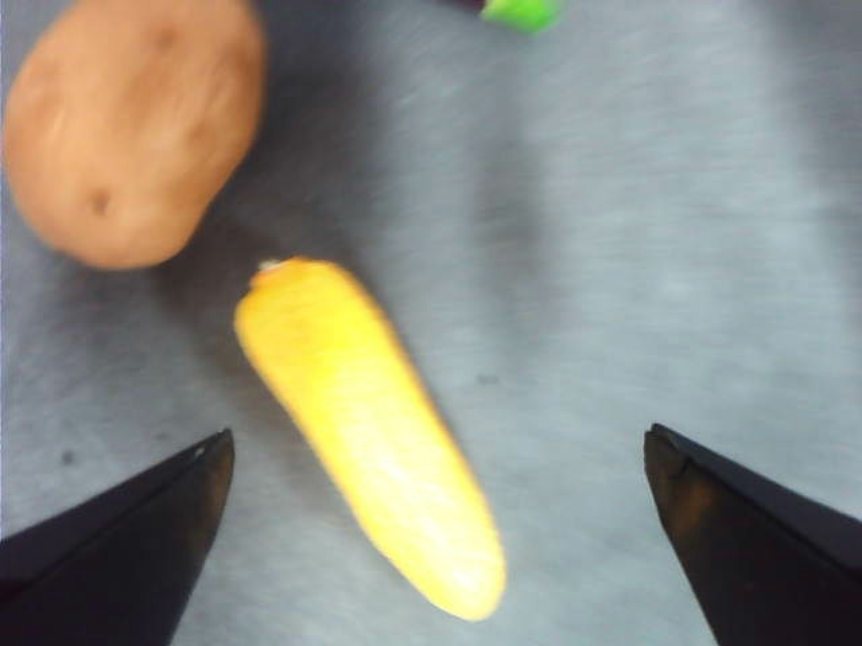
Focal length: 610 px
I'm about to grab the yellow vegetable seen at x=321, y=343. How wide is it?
0.041 m
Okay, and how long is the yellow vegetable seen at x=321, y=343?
0.135 m
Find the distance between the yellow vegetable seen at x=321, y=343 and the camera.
0.191 m
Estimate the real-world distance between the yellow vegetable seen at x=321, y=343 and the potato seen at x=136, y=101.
0.085 m
